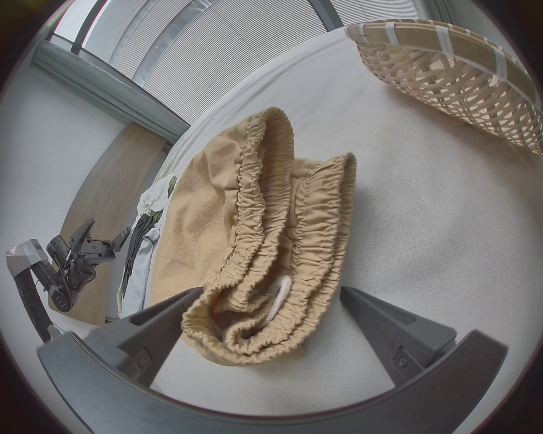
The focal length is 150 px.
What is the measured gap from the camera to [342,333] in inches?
2.64

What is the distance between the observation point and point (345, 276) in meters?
0.080

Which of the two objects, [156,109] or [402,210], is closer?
[402,210]

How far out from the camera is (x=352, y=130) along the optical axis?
0.371 feet

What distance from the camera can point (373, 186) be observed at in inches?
3.44

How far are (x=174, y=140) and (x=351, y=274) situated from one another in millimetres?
1573

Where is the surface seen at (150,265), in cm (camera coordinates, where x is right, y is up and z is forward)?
(-35.4, -14.1, 33.9)

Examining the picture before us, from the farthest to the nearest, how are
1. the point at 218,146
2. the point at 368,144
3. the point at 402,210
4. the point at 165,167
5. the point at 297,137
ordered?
the point at 165,167 → the point at 297,137 → the point at 218,146 → the point at 368,144 → the point at 402,210

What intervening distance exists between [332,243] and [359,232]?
3.1cm

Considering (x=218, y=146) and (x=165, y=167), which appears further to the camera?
(x=165, y=167)

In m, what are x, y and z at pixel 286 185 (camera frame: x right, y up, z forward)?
(0.009, 0.018, 0.086)

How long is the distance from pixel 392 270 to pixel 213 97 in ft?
4.623

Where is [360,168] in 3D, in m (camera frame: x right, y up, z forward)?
(0.067, 0.036, 0.097)

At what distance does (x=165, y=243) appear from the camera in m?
0.167

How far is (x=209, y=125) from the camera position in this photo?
1.566 ft

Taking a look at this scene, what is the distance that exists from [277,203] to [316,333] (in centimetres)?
8.6

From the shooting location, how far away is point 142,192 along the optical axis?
2.826ft

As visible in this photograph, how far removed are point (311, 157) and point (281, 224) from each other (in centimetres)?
8.8

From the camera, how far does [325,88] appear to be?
0.551 ft

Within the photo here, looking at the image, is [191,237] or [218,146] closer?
[218,146]

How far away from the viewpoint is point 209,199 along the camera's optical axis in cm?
16.0

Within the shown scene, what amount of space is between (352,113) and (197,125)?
95.7 centimetres

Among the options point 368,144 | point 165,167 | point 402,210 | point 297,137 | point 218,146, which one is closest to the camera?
point 402,210
